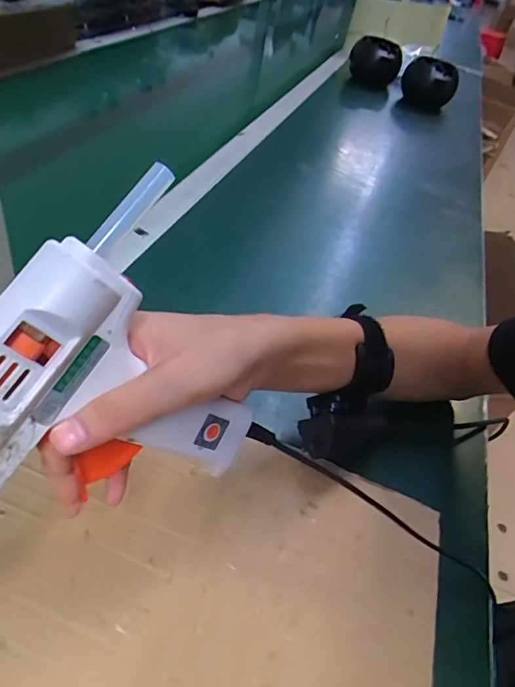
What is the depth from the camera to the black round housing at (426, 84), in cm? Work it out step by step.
Edge pixels: (400, 84), (458, 84)
Real size across the view ≈ 14.3 cm
Apparent size = 458 − 400 = 58 px
Focal length ≈ 470 px
Depth = focal length × real size / apparent size = 470 × 14.3 / 58 = 115.9 cm
